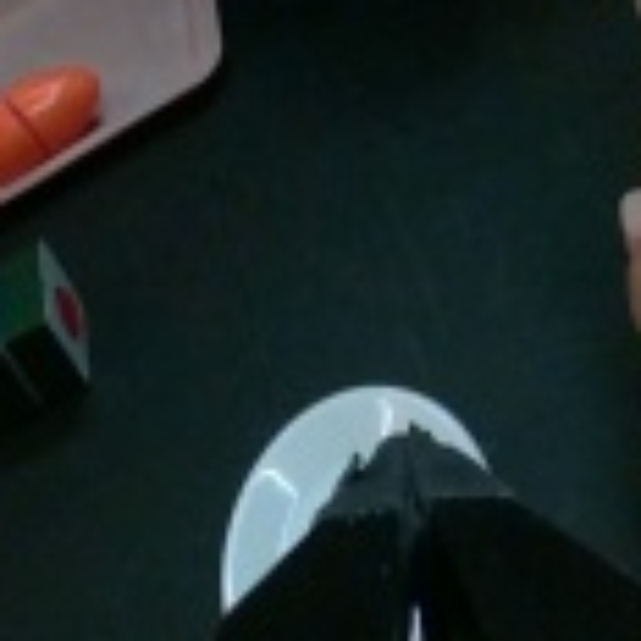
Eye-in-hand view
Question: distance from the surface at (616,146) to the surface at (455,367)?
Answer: Approximately 3.7 inches.

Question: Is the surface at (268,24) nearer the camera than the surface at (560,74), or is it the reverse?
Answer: The surface at (560,74).

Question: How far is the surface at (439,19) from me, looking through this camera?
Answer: Approximately 15.6 inches.

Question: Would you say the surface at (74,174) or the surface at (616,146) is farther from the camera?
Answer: The surface at (74,174).

